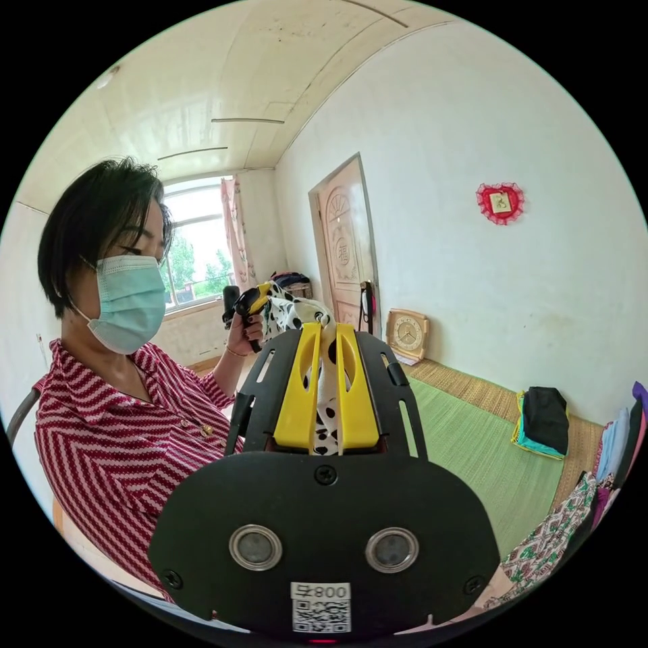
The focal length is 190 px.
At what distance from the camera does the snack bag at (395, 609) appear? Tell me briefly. I don't see a snack bag.
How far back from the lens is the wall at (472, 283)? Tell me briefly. 0.82 metres.
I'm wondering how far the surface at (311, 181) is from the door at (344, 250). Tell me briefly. About 0.86 metres, straight-line.
